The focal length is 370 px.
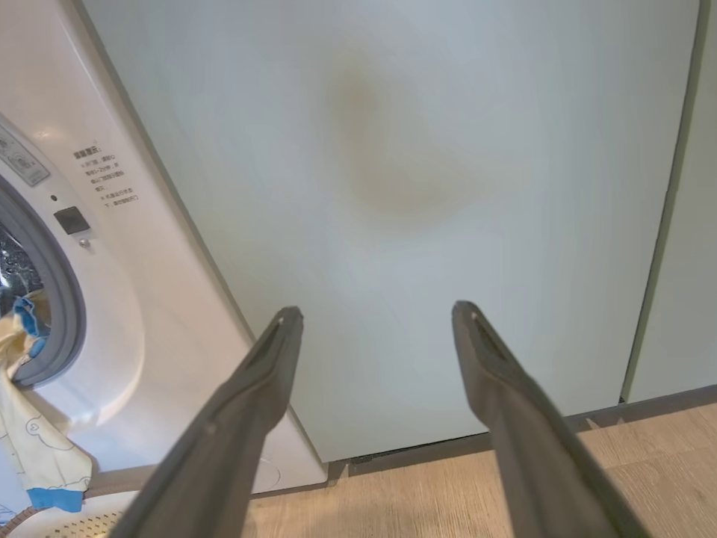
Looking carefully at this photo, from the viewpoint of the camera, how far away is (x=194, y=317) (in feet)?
1.206

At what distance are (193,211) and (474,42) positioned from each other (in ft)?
0.825

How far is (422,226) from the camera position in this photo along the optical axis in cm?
31.9

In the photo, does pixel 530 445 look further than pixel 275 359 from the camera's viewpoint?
No

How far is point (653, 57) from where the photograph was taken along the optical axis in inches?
9.78

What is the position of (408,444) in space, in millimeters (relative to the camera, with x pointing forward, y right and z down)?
(493, 68, 241)

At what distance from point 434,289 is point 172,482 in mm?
313

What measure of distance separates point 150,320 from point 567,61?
0.427 meters

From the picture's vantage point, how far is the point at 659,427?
50.6 cm

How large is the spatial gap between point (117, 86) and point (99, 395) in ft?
1.225

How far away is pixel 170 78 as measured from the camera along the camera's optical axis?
10.06 inches

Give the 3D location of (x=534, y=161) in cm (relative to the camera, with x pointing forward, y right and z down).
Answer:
(29.0, 14.5, -8.9)

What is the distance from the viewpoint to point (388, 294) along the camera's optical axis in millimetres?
357

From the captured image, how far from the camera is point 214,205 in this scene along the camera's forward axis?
1.003ft

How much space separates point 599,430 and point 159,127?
2.219 feet

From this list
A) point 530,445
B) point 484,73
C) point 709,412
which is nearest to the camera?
point 530,445

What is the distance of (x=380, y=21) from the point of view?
0.239m

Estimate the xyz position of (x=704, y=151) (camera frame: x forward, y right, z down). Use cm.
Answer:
(28.4, 29.6, -10.1)

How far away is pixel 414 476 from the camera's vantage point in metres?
0.547

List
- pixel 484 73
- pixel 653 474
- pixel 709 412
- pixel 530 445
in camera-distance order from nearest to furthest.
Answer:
pixel 530 445 < pixel 484 73 < pixel 653 474 < pixel 709 412

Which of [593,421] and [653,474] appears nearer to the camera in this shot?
[653,474]

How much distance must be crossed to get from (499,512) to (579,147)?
18.71 inches
